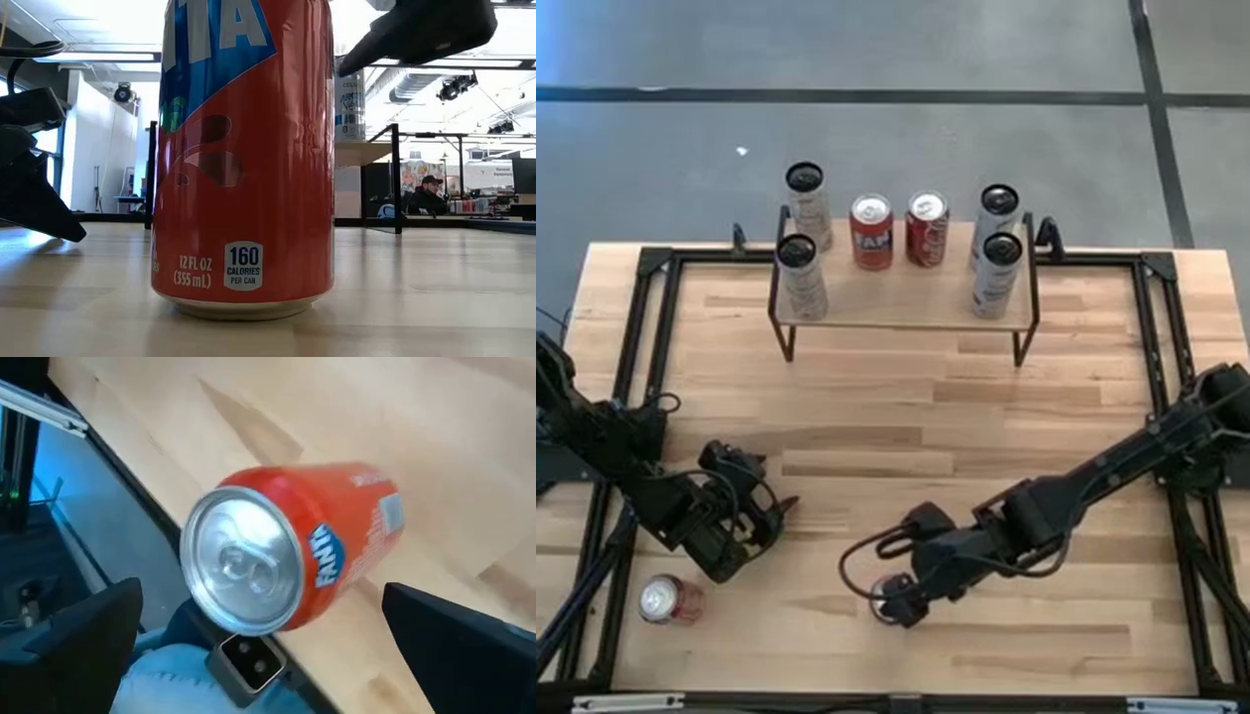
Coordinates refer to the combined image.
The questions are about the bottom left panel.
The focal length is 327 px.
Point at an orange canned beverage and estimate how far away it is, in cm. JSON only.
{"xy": [294, 543], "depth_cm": 10.3}
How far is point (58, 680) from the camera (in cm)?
6.4
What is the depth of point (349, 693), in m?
0.239
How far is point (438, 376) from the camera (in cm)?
16.9
